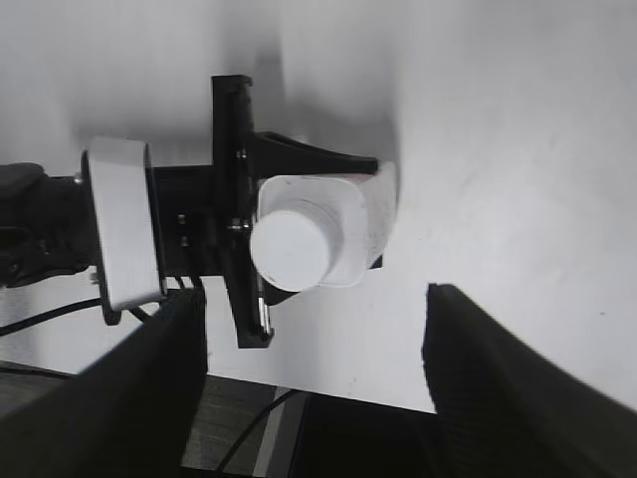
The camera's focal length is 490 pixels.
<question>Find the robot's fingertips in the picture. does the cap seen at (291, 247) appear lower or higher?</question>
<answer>Higher.</answer>
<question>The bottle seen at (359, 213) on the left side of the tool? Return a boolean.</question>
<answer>False</answer>
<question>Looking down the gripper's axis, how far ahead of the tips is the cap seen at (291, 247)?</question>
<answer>About 8.8 cm.</answer>
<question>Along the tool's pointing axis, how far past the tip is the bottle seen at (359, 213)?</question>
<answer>About 11.0 cm.</answer>
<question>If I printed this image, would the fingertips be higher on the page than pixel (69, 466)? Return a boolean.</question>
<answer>True.</answer>
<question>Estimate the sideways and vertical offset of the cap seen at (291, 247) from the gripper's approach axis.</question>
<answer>Left by 0.9 cm, down by 2.5 cm.</answer>
